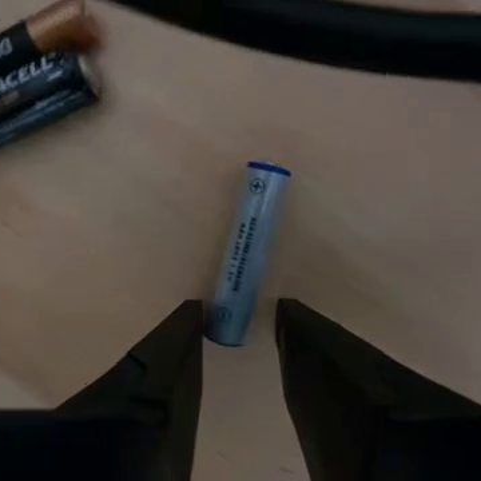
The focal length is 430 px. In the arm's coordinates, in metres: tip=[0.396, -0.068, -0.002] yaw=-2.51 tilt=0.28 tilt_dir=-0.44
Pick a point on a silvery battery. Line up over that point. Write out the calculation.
Silvery battery: at (245, 258)
Where the gripper would land: (236, 320)
Error right in the image: about 0.002 m
Error up in the image: about 0.017 m
Image right, in the arm's axes = (cos(yaw), sin(yaw)) = (cos(-2.51), sin(-2.51)) = (-0.807, -0.590)
Image up, in the arm's axes = (-sin(yaw), cos(yaw)) = (0.590, -0.807)
Move = error right * image right + error up * image up = 0.002 * (-0.807, -0.590) + 0.017 * (0.590, -0.807) = (0.008, -0.015) m
New position = tip + move = (0.396, -0.068) + (0.008, -0.015) = (0.404, -0.083) m
Distance to move = sqrt(0.008^2 + (-0.015)^2) = 0.017 m
Lined up already (within 0.02 m)? 0.017 < 0.02, so yes
